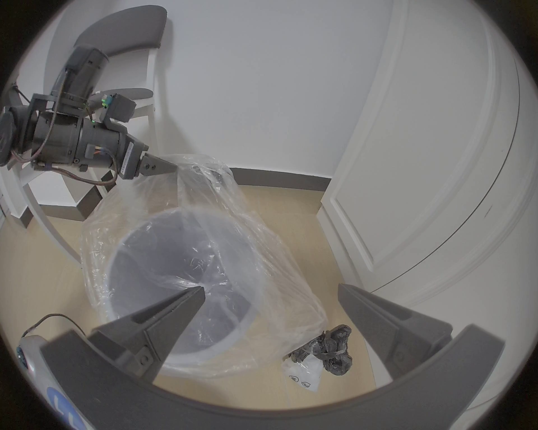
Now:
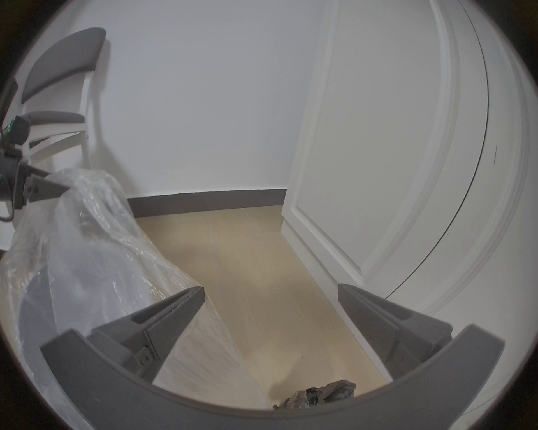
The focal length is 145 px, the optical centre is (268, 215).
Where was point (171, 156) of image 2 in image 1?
[233, 135]
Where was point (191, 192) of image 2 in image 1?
[245, 168]
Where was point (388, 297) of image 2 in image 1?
[387, 283]
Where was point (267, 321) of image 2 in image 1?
[296, 281]
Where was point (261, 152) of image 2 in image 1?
[312, 142]
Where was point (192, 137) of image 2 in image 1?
[255, 122]
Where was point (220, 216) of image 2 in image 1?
[267, 192]
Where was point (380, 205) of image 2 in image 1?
[398, 216]
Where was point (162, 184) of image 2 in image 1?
[221, 158]
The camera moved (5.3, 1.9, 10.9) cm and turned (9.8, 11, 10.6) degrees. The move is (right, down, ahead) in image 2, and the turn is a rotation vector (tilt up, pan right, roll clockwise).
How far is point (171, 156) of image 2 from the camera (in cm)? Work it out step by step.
In image 1: (233, 135)
Lens distortion: too large to triangulate
Depth ≈ 44.9 cm
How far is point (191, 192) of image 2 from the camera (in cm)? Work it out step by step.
In image 1: (245, 168)
Lens distortion: too large to triangulate
Depth ≈ 55.2 cm
